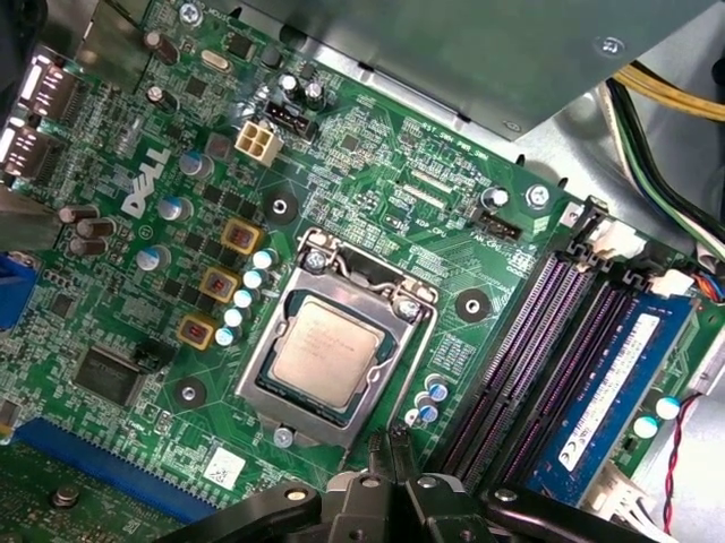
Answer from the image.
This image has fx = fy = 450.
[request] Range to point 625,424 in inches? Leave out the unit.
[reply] 4.9
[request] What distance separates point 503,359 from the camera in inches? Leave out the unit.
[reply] 6.0
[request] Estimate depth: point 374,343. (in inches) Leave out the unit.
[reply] 6.0
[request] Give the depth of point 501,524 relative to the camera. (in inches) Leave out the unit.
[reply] 4.1
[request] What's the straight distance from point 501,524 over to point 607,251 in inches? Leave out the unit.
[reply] 3.4
